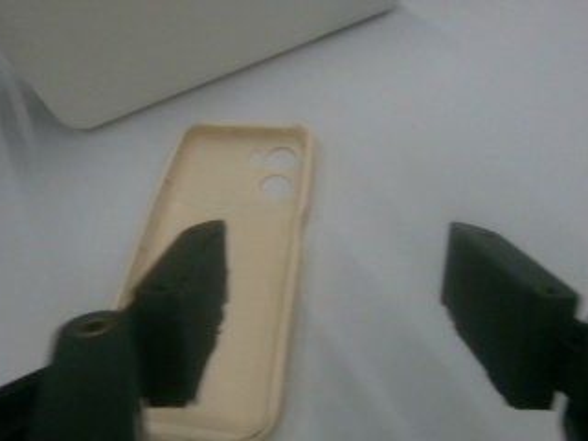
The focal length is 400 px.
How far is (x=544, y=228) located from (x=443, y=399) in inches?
3.99

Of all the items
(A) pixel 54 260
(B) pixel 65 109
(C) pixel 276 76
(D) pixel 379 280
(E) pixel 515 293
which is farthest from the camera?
(C) pixel 276 76

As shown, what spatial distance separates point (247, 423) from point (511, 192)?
173 millimetres

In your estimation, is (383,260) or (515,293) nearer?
(515,293)

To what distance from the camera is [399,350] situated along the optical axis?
17.1 cm

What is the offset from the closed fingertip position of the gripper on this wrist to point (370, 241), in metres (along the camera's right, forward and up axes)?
(0.028, 0.088, -0.004)

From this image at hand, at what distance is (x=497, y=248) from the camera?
0.274 feet

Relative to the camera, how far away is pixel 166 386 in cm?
7.2

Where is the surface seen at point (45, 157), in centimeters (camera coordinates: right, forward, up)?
(-15.5, 25.0, 4.0)

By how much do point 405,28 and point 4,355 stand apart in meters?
0.317

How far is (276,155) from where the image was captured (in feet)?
0.773

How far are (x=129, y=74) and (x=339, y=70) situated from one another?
13.5 centimetres

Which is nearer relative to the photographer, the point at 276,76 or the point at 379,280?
the point at 379,280

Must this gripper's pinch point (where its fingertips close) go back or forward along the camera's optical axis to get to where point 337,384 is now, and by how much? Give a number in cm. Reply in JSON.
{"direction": "forward", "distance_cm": 5.3}

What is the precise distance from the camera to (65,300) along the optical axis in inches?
7.72

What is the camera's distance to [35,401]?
0.205 ft

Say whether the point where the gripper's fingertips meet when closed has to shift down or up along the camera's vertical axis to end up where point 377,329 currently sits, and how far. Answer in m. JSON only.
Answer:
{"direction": "down", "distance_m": 0.042}

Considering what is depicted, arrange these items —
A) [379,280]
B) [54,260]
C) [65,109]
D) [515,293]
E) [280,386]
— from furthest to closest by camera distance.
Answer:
[65,109], [54,260], [379,280], [280,386], [515,293]

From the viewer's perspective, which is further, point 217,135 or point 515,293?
point 217,135

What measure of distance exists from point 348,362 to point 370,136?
132mm

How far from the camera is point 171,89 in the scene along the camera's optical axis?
0.261m

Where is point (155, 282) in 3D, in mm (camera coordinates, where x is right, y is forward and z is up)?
(-25, 74, -11)

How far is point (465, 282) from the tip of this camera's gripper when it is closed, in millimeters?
37

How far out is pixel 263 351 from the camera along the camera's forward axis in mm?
174

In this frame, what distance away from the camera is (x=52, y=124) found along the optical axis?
0.266 meters

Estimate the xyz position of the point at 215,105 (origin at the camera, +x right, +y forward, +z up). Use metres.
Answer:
(-0.051, 0.264, 0.076)

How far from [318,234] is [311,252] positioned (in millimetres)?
11
